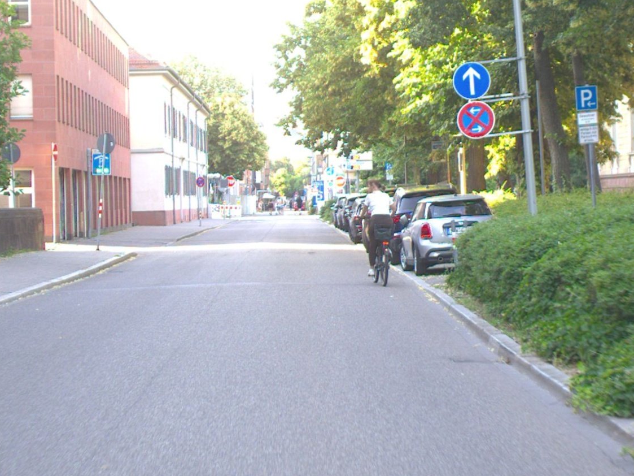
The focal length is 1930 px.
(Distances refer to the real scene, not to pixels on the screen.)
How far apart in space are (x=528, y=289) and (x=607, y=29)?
15.0 m

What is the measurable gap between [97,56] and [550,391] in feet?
188

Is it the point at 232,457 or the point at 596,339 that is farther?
the point at 596,339

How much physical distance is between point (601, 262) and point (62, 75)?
45.9 m

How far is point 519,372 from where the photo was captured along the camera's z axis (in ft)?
57.3

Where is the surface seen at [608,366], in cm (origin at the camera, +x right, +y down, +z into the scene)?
(238, 104, 1583)

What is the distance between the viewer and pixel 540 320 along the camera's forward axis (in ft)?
66.3

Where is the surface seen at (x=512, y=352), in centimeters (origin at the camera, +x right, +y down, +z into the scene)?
(196, 114, 1944)

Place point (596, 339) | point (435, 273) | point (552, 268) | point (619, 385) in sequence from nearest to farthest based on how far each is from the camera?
point (619, 385) < point (596, 339) < point (552, 268) < point (435, 273)

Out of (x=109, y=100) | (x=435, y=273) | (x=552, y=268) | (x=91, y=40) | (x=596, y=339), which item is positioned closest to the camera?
(x=596, y=339)

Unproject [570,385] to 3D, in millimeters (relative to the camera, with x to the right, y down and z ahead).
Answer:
(1995, 1148, 15262)

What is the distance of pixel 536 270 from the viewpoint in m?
22.0

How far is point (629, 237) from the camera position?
64.5 feet

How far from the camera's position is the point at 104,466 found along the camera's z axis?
36.0 feet

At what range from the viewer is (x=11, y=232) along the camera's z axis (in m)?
44.9

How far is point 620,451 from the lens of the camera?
1176 centimetres

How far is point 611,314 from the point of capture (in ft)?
55.3

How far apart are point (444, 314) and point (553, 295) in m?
5.85

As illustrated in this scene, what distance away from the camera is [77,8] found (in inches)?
2541

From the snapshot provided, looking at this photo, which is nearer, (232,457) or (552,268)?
(232,457)

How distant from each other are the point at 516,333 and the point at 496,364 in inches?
90.3

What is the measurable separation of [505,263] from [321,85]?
4431 centimetres
